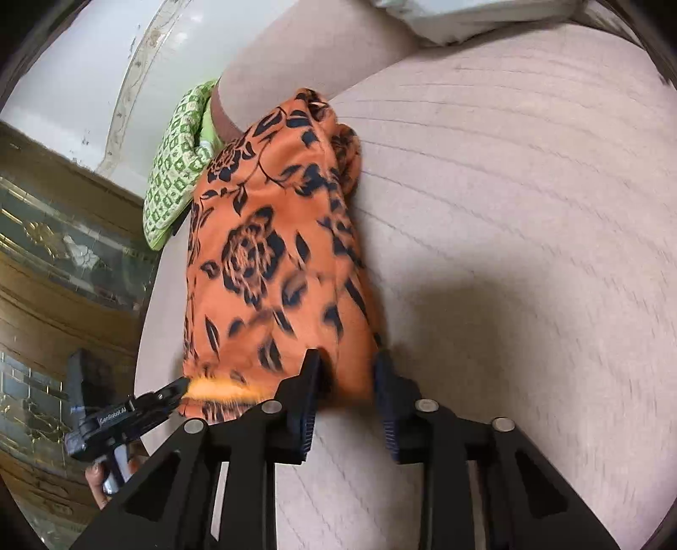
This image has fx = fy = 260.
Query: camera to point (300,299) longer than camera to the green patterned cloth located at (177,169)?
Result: no
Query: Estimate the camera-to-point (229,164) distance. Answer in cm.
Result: 20.1
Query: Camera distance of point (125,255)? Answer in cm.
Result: 103.1
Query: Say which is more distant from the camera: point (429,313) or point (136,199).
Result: point (136,199)
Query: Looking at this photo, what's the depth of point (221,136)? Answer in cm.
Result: 49.6
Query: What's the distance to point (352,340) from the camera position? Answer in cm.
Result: 11.7
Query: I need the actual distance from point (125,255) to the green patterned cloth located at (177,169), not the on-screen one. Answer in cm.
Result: 89.8
